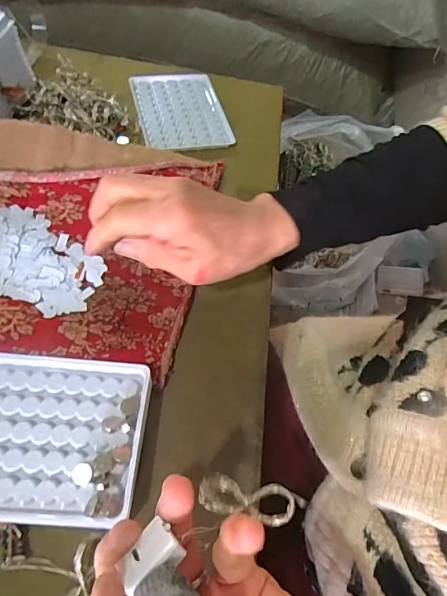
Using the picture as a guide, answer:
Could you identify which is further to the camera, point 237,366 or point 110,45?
point 110,45

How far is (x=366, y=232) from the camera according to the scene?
0.347m

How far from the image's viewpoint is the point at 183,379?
0.313m

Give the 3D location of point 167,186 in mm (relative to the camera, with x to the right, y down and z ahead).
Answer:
(-37, -73, 276)

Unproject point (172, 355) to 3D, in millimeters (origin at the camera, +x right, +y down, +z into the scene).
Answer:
(-37, 42, 311)

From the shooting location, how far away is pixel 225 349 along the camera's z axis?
32.7 centimetres

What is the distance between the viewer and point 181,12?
1098 millimetres

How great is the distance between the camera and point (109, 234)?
282 mm

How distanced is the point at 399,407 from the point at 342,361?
0.159m

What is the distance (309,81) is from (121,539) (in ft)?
4.470

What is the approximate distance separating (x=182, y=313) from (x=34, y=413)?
0.121 m

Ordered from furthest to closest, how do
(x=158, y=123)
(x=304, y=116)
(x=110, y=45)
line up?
(x=110, y=45)
(x=304, y=116)
(x=158, y=123)

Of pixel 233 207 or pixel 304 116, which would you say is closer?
pixel 233 207

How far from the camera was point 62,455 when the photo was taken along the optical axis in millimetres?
255

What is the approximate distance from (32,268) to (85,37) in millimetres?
1103

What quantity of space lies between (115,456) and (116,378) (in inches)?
2.02

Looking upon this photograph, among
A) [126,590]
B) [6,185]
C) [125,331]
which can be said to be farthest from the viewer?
[6,185]

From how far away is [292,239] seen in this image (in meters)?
0.304

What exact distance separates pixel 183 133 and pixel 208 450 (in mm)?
326

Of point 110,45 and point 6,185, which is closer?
point 6,185

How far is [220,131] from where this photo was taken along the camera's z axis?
457 millimetres

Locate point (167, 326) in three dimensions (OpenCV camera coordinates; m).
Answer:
(-0.042, 0.021, 0.320)

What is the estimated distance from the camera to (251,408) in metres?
0.303
